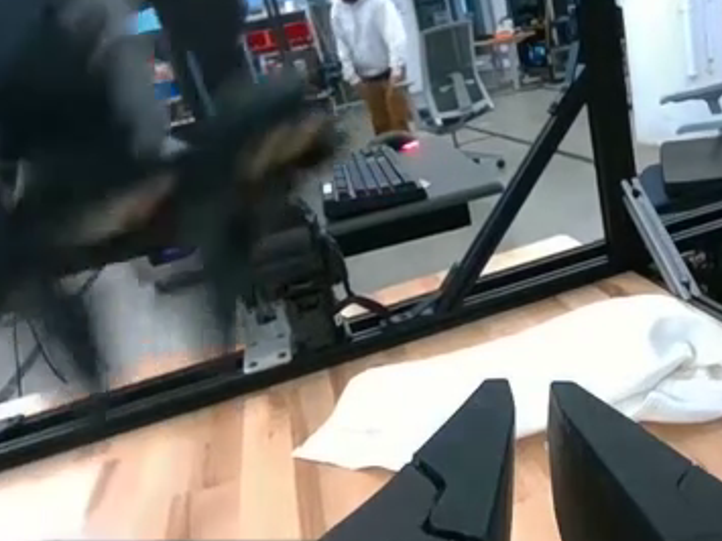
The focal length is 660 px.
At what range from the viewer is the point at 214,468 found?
59.1cm

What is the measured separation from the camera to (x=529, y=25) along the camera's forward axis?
4599 millimetres

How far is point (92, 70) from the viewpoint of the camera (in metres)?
0.226

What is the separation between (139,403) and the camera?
28.18 inches

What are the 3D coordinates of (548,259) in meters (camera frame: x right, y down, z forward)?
(0.225, -0.014, 0.769)

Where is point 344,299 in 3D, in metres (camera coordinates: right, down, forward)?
(-0.015, 0.032, 0.726)

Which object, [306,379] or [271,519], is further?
[306,379]

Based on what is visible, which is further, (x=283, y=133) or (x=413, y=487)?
(x=283, y=133)

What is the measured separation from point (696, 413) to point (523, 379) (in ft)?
0.468

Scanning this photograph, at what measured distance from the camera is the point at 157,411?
0.704 metres

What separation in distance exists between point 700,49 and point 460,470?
13.510ft

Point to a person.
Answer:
[365, 31]

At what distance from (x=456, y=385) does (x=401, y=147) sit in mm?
928

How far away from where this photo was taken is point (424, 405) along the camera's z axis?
556 millimetres

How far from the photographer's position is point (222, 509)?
0.529 m

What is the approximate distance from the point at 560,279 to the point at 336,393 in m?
0.282

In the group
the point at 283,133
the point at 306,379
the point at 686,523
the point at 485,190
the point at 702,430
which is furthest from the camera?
the point at 485,190

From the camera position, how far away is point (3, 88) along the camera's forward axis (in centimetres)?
21.6
